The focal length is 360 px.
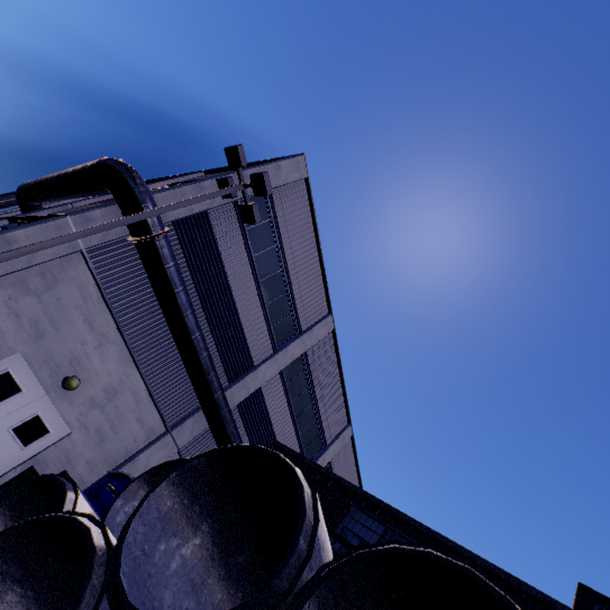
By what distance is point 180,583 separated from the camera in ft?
13.8

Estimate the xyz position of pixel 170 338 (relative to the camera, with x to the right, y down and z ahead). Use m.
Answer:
(-4.88, 1.22, 12.92)

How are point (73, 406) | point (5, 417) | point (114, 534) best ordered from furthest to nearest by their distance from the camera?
point (73, 406) → point (5, 417) → point (114, 534)

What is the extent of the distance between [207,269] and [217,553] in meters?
10.4

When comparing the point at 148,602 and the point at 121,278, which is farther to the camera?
the point at 121,278

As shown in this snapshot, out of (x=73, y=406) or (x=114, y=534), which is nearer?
(x=114, y=534)

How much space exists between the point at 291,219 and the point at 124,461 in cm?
1170

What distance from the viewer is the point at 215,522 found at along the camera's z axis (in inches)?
182

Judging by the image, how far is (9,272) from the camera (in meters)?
9.16

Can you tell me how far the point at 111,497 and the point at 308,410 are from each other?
41.4 ft

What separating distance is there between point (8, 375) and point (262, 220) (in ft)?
33.2

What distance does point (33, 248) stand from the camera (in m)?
7.98

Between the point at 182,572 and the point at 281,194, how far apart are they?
14146 mm

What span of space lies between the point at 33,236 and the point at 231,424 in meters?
8.82

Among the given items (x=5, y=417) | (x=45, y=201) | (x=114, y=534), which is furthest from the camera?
(x=45, y=201)

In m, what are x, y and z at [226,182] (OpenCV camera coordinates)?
(-2.68, -4.13, 12.31)

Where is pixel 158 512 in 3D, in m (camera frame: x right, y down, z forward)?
(-1.65, 2.34, 3.96)

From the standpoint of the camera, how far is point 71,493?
210 inches

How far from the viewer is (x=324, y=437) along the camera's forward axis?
833 inches

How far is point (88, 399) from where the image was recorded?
1114 centimetres

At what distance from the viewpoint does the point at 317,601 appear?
275cm

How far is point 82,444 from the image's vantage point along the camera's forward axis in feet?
36.7
